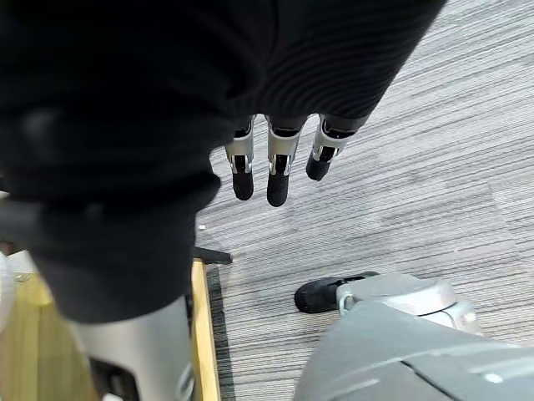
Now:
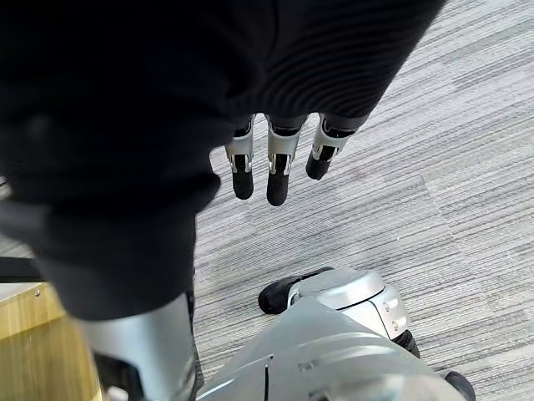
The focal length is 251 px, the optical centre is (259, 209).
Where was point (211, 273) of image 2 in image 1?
[248, 264]
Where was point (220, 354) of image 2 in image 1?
[250, 345]
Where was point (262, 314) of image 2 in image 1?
[296, 311]
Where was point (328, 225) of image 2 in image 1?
[376, 229]
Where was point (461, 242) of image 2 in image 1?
[528, 262]
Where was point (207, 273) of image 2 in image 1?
[244, 263]
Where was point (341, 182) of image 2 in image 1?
[396, 184]
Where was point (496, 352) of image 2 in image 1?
out of view
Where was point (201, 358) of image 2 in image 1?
[231, 346]
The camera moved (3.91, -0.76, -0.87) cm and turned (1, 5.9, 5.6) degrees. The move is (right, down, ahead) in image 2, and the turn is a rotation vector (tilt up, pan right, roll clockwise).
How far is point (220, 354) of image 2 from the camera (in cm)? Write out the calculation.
Match in image 1: (250, 345)
Lens distortion: small
Corrected for the turn = (250, 345) rotated by (-1, -5.9, -5.6) degrees = (238, 353)
Disparity in x = 238 - 220 = 18 px
Pixels from centre = 238 - 259 = -21 px
Depth = (focal length * move right - pixels from centre * move ahead) / disparity = (251 * 3.91 - (-21) * (-0.87)) / 18 = (981.41 - 18.27) / 18 = 963.14 / 18 = 53.5 cm
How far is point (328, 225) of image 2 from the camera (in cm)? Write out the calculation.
Match in image 1: (376, 229)
Lens distortion: small
Corrected for the turn = (376, 229) rotated by (-1, -5.9, -5.6) degrees = (348, 223)
Disparity in x = 348 - 328 = 20 px
Pixels from centre = 348 - 259 = 89 px
Depth = (focal length * move right - pixels from centre * move ahead) / disparity = (251 * 3.91 - 89 * (-0.87)) / 20 = (981.41 - (-77.43)) / 20 = 1058.84 / 20 = 52.9 cm
